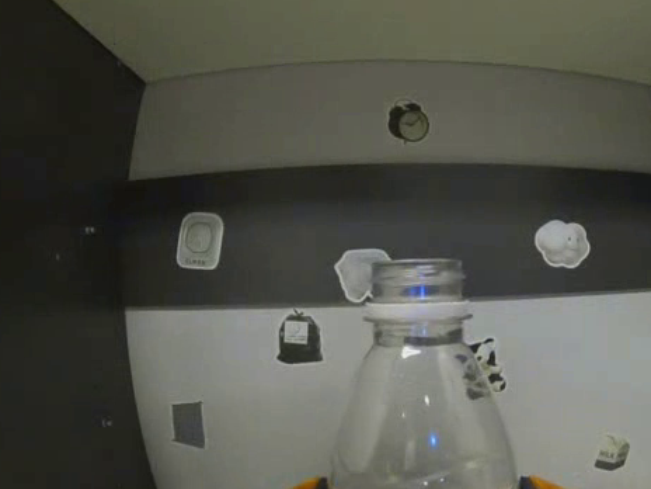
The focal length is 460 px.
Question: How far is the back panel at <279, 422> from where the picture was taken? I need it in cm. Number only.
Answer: 33.1

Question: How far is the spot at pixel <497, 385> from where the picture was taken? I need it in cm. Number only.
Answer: 31.8

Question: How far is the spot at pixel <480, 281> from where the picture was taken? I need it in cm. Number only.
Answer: 32.8

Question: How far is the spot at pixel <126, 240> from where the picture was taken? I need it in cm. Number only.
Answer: 35.4

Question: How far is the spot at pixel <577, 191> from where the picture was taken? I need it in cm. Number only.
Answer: 32.9

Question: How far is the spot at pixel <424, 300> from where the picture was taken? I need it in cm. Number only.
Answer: 12.0

